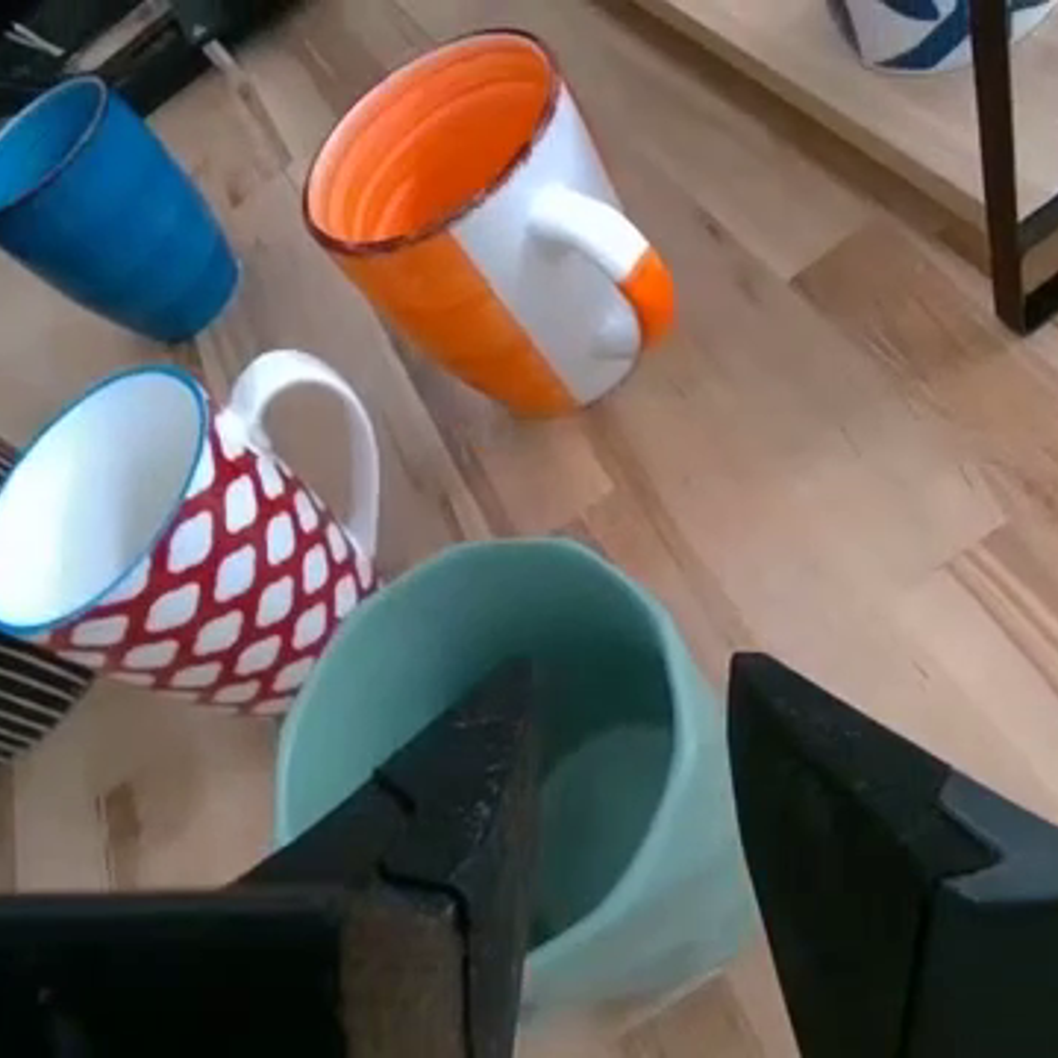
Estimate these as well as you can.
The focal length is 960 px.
Supposing the image were spun a quarter turn twice, would the white handle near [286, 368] lie to the left or right of the pale green matte mug near [639, 886]?

right

To back away from the white handle, should the gripper move toward the right or left side of the image?

right

Which direction, left or right as seen in the image, should the orange mug near [462, 216] be nudged to get it farther from the pale green matte mug near [639, 886]?

left

Leaving out the nearer of the pale green matte mug near [639, 886] and the white handle to the camera, is the pale green matte mug near [639, 886] the one left?

no

If the items were numbered upward starting from the bottom of the picture, which of the red-and-white patterned mug near [168, 562] or the pale green matte mug near [639, 886] gets the smaller number?

the pale green matte mug

If the white handle were moved to exactly where the pale green matte mug near [639, 886] is, would it look bigger in the photo?

yes

